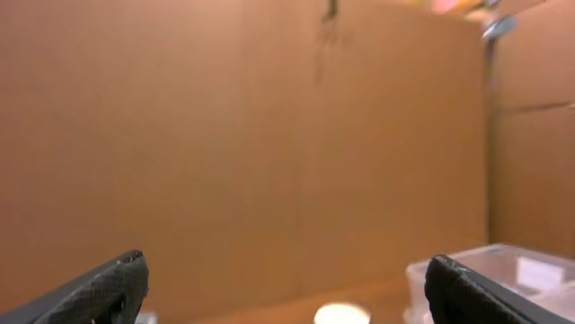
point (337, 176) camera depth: 0.741m.
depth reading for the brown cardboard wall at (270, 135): 0.668m.
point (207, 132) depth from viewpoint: 0.615m.
